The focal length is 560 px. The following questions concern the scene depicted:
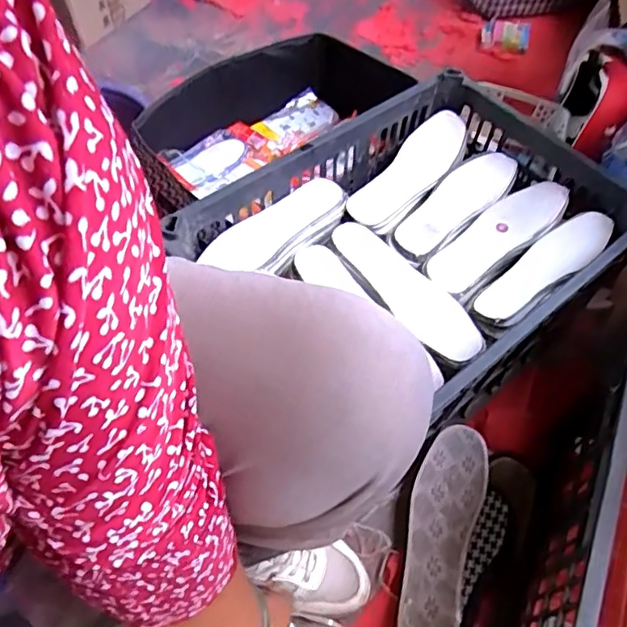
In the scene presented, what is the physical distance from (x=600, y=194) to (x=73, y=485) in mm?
687

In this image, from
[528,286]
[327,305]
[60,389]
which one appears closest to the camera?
[60,389]

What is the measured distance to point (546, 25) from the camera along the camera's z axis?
4.604 feet

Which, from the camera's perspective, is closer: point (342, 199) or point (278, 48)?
point (342, 199)

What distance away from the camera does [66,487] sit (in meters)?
0.207

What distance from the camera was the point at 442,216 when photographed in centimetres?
71.0

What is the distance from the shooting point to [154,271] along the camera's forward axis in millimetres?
198

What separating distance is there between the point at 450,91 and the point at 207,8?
0.905m

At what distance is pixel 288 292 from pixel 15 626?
309 mm

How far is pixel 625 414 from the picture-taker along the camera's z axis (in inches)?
20.04

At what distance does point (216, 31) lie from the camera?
135.2 centimetres

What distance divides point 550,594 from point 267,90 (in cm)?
91.2

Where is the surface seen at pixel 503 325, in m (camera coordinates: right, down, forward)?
(0.205, 0.013, 0.604)

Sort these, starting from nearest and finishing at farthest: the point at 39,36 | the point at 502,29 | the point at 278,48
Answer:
the point at 39,36
the point at 278,48
the point at 502,29

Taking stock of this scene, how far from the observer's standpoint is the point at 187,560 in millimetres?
303

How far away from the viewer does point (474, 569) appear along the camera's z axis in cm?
65.0

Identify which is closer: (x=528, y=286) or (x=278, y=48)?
(x=528, y=286)

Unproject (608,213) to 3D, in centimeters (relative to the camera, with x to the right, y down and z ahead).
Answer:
(36.5, -12.4, 69.4)

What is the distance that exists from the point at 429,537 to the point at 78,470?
0.557 m

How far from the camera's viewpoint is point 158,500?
9.72 inches

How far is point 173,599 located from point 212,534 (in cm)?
4.8

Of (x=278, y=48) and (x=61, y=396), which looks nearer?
(x=61, y=396)

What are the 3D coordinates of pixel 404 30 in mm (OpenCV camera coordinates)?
(216, -673, 1330)
